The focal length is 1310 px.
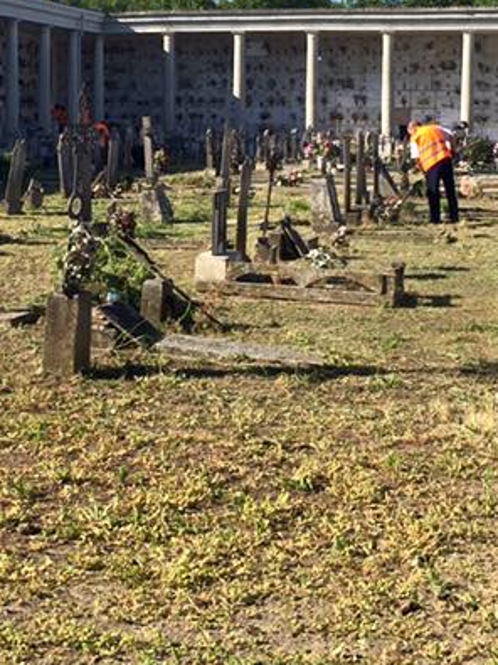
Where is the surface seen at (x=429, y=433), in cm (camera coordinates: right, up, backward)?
(95, -52, -709)

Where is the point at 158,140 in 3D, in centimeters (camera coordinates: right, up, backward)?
(-250, 533, -3609)

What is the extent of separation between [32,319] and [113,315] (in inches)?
48.1

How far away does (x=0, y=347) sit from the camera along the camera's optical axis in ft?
30.0

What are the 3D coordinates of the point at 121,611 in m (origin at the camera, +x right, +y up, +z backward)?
(-0.45, -0.96, -4.66)

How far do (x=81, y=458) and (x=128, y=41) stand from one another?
36.8 m

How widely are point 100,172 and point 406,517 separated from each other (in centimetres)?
1949

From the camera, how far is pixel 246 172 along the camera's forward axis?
48.9 ft

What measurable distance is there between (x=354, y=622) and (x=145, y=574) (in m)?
0.83

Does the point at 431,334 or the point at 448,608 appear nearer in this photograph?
the point at 448,608

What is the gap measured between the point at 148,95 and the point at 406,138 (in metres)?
13.2

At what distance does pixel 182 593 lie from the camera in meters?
4.83

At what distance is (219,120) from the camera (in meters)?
41.5

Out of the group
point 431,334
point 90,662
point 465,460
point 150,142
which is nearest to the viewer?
point 90,662

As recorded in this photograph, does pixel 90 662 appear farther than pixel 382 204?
No

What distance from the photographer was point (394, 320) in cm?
1085

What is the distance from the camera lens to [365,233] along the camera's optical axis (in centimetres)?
1810

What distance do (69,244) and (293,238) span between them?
5483mm

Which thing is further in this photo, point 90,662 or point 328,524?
point 328,524

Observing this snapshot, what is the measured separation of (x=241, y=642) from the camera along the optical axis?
4448 millimetres

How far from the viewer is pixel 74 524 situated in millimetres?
5512

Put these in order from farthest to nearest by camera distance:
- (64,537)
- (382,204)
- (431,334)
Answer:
(382,204) → (431,334) → (64,537)

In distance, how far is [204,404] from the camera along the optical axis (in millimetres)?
7641
